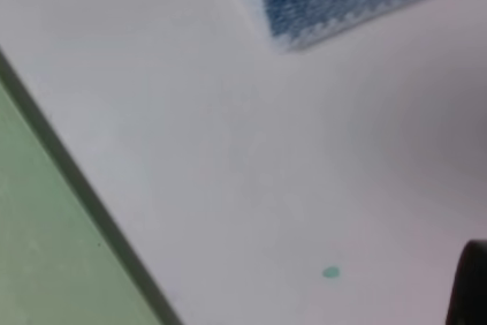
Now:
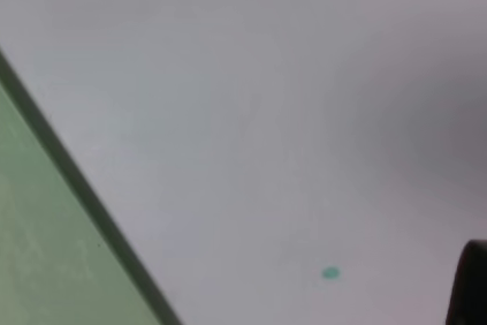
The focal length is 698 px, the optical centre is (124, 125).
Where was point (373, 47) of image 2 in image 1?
[373, 48]
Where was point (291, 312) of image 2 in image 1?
[291, 312]
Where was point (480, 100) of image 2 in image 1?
[480, 101]
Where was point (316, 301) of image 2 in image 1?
[315, 301]
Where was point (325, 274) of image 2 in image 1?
[324, 274]
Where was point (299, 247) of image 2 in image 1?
[299, 247]
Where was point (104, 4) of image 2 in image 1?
[104, 3]
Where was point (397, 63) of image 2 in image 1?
[397, 64]
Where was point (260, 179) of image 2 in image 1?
[260, 179]
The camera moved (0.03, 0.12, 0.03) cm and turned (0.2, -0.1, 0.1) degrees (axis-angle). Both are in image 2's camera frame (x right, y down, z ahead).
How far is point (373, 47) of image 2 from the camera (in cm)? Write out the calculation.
Same point in image 1: (373, 48)
Lens distortion: small
With the camera's turn undone = (373, 48) rotated by (-0.2, 0.1, -0.1) degrees = (374, 50)
Parallax in y = 50 - 47 = 3 px, too small to triangulate
Depth by eye ~ 36.5 cm
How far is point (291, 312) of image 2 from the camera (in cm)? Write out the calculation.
Same point in image 1: (291, 312)
Lens distortion: small
With the camera's turn undone = (291, 312) rotated by (-0.2, 0.1, -0.1) degrees = (293, 314)
Parallax in x = 293 - 291 = 2 px, too small to triangulate
Depth by eye ~ 37.5 cm
